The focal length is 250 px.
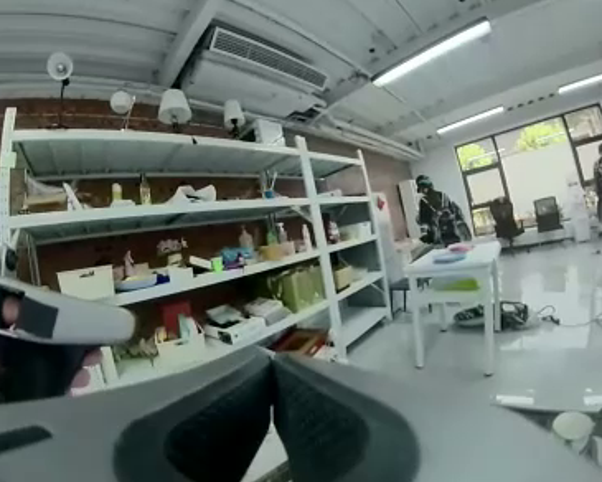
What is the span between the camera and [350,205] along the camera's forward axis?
3.029 metres

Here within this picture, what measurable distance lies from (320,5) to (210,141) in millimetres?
1477

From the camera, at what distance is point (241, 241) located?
6.337 ft

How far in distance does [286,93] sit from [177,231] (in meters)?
1.686

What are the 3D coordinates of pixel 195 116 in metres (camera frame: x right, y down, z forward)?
(-0.984, -1.192, 2.070)

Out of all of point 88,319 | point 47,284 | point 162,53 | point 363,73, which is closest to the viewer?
point 88,319

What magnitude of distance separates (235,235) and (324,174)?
4.760ft

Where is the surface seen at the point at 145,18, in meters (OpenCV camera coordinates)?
(-1.085, -1.634, 1.219)

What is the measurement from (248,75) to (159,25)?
32.60 inches

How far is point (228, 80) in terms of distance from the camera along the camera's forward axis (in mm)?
1817

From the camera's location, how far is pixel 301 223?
2775 millimetres

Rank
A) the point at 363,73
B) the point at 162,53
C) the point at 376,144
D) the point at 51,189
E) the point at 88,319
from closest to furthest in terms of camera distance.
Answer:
the point at 88,319 < the point at 51,189 < the point at 162,53 < the point at 363,73 < the point at 376,144

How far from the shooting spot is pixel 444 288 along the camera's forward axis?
5.634 feet

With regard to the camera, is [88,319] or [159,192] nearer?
[88,319]

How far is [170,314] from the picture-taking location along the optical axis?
132.7cm

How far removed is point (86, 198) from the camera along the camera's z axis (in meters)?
1.043

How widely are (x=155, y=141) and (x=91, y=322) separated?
4.633ft

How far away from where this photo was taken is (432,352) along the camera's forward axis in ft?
6.337

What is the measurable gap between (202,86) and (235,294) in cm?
182.9

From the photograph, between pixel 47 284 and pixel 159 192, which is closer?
pixel 47 284

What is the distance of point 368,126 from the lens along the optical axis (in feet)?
14.170

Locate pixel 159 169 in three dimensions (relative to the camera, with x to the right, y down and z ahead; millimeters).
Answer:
(-1077, -551, 1669)

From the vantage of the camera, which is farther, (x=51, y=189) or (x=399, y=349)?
(x=399, y=349)
